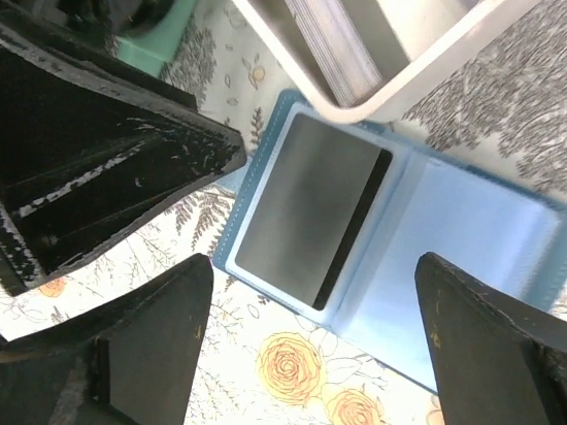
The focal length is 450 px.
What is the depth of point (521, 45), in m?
0.200
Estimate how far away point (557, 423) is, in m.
0.063
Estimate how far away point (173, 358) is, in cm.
11.1
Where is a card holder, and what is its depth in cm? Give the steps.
Position in the image: (355, 200)
Endpoints: (358, 347), (439, 153)
Size in the image = √((439 − 358)² + (347 − 153)²) = 210 px
Real size ≈ 10.0 cm
Distance from the camera = focal length × real size ÷ size in the image = 450 × 10.0 ÷ 210 = 21.4 cm
